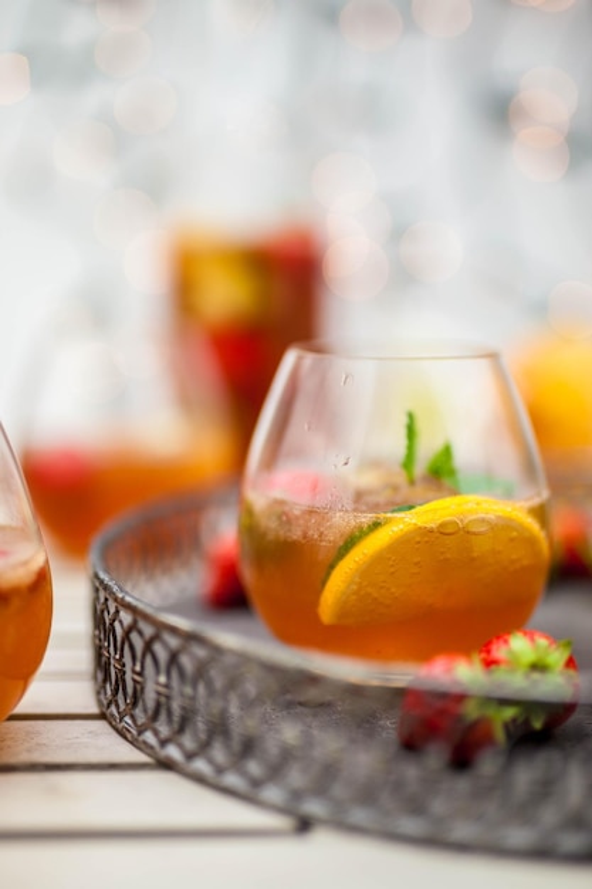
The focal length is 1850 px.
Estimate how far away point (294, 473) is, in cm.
61.7
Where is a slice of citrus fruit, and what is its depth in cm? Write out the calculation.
Location: (437, 563)
Edges: (321, 594), (545, 537)
Size in pixels = √((545 − 321)² + (594 − 537)²) = 231 px
Actual size ≈ 7.3 cm
Depth = focal length × actual size ÷ size in pixels = 1850 × 7.3 ÷ 231 = 58.5 cm
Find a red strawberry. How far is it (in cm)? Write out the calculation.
Location: (452, 710)
Edges: (415, 678), (500, 746)
Size in pixels = √((500 − 415)² + (746 − 678)²) = 109 px
Actual size ≈ 3.1 cm
Depth = focal length × actual size ÷ size in pixels = 1850 × 3.1 ÷ 109 = 52.6 cm
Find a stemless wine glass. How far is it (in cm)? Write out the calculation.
Location: (393, 502)
Edges: (391, 342), (393, 658)
Size in pixels = √((393 − 391)² + (658 − 342)²) = 316 px
Actual size ≈ 10.3 cm
Depth = focal length × actual size ÷ size in pixels = 1850 × 10.3 ÷ 316 = 60.3 cm
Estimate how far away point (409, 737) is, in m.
0.543
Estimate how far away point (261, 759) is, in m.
0.525
